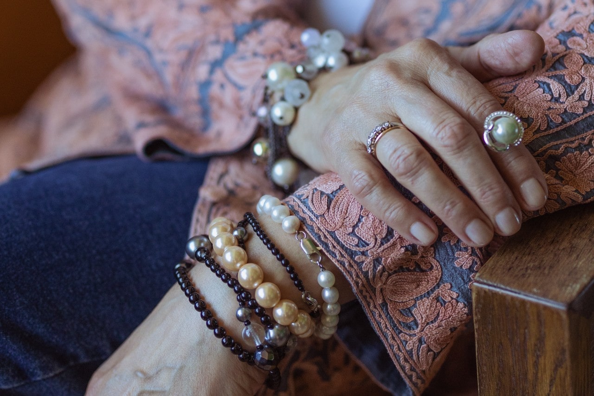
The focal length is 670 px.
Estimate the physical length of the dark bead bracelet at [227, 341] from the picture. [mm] around 67 millimeters
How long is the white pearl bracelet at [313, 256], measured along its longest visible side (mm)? 64 millimeters or so.
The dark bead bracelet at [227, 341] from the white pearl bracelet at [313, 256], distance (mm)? About 51 millimeters, straight-line.
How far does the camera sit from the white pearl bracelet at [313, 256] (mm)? I'd say 286 millimeters.
